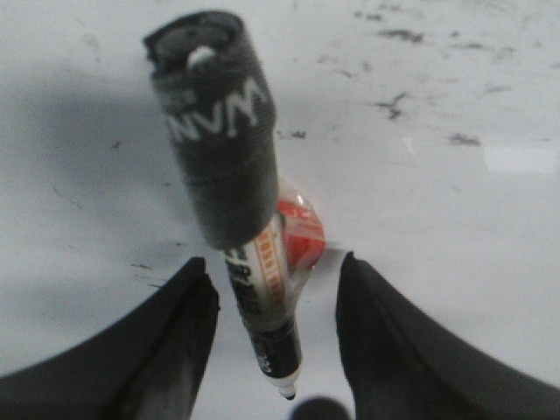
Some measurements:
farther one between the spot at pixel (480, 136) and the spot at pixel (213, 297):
The spot at pixel (213, 297)
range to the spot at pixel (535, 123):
0.10 meters
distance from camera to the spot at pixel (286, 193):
0.12 meters
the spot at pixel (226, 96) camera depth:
0.07 meters
